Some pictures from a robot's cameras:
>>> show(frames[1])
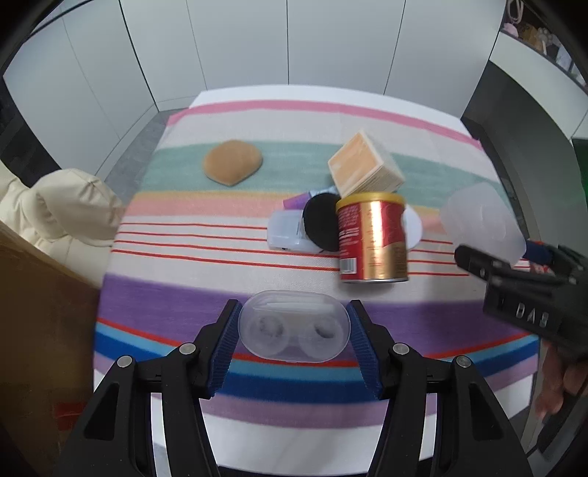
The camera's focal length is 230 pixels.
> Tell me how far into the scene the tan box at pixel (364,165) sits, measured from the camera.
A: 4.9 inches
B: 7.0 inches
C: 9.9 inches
B
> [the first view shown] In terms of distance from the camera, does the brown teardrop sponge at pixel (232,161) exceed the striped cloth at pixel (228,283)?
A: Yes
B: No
A
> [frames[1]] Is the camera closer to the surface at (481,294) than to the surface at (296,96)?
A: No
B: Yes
B
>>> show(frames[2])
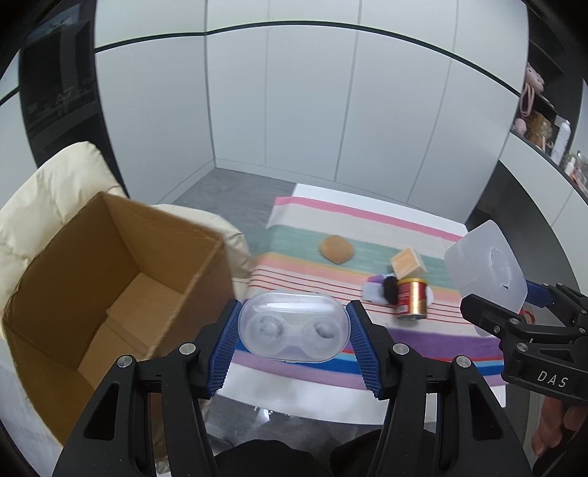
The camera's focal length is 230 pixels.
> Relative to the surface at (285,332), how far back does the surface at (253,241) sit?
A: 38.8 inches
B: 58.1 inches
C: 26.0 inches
A
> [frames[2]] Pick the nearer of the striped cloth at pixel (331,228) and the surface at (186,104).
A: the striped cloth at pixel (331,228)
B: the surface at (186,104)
A
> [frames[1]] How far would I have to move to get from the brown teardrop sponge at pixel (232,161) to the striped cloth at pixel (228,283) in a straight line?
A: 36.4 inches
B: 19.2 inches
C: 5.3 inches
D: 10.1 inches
C
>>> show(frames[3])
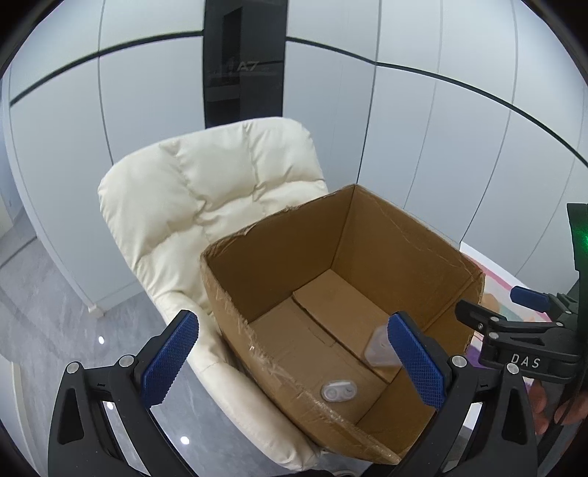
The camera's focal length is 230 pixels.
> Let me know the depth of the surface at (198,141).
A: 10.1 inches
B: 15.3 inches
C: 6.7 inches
B
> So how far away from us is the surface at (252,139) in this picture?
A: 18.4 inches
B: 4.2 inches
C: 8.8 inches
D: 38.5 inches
A
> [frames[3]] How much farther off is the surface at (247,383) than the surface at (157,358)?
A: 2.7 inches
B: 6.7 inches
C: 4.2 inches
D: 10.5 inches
B
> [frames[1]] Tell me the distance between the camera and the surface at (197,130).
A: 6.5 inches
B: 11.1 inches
B
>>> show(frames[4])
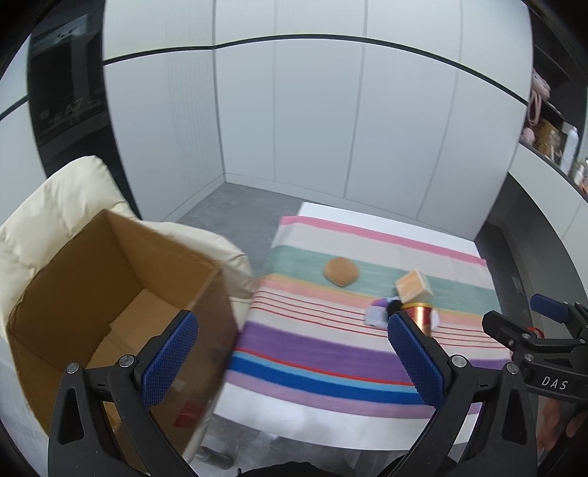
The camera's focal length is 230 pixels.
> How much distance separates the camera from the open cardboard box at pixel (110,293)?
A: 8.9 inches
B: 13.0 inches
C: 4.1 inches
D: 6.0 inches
B
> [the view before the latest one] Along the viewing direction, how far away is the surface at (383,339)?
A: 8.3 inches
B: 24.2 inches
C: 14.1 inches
C
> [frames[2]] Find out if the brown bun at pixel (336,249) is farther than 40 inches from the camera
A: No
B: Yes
A
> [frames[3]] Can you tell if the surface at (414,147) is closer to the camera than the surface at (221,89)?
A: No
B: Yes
A
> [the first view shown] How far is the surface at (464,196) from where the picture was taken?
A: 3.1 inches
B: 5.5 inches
B
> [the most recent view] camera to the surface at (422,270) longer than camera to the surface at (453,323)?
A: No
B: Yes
B
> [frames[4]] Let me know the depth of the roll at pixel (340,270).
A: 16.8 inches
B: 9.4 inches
A
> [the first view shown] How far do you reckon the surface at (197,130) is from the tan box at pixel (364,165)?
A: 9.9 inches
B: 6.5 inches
A
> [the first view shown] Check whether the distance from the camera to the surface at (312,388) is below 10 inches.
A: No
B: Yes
B
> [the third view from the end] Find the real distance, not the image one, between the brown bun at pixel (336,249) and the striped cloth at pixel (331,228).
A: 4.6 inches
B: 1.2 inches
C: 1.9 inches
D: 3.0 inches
D
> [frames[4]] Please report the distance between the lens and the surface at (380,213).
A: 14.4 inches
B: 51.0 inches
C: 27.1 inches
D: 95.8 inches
B
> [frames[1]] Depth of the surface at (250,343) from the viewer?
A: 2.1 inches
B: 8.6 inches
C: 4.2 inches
C
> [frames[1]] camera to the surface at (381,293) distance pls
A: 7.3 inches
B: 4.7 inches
A
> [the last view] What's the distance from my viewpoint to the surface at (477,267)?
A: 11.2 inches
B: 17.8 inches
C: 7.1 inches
B
